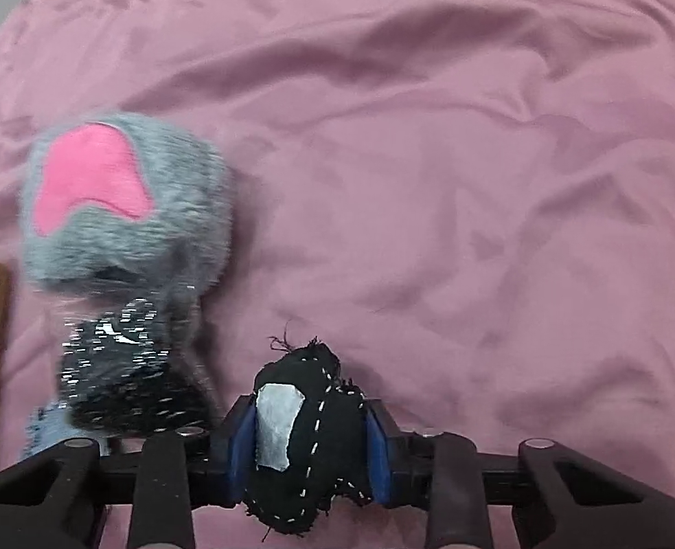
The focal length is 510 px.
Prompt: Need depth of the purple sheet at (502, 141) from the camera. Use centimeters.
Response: 18.6

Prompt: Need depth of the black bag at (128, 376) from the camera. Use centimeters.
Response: 16.6

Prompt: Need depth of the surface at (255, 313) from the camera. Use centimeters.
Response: 19.5

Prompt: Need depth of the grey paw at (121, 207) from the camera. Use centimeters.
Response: 15.7

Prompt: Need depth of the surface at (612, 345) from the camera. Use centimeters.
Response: 14.8

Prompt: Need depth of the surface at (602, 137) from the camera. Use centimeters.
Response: 17.3

